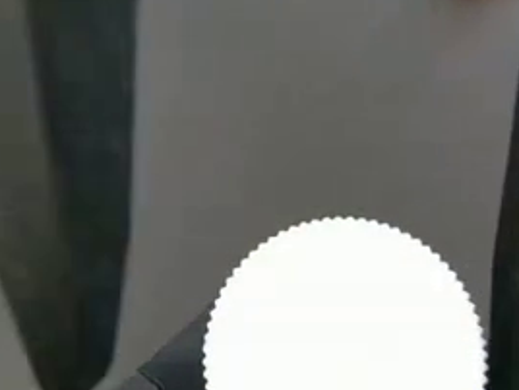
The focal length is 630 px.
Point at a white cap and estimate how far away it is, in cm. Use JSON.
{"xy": [345, 357], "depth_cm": 6.1}
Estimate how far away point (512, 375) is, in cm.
6.3
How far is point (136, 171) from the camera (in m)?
0.259
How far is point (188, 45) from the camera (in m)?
0.286
